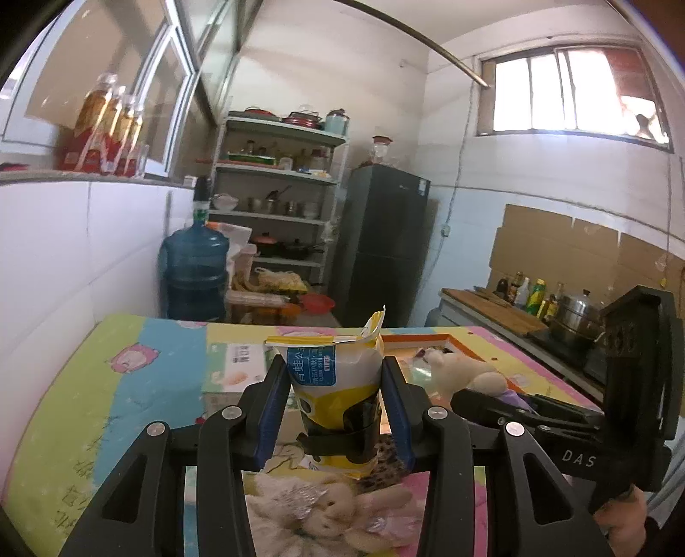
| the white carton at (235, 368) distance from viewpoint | 0.25 m |
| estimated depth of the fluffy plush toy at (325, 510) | 0.14 m |
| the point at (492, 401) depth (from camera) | 0.14 m |
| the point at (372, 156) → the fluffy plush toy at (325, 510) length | 2.52 m |
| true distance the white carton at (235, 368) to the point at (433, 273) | 2.27 m |
